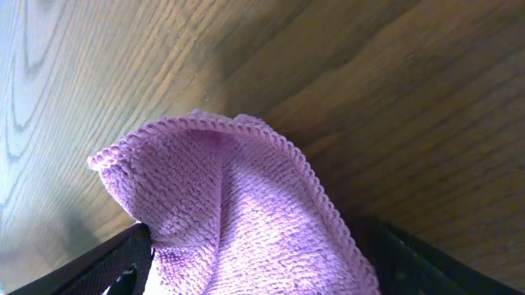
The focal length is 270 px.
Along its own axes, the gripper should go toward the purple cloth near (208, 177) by 0.8 inches left and 0.6 inches up.
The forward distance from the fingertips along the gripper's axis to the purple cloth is 0.7 inches.
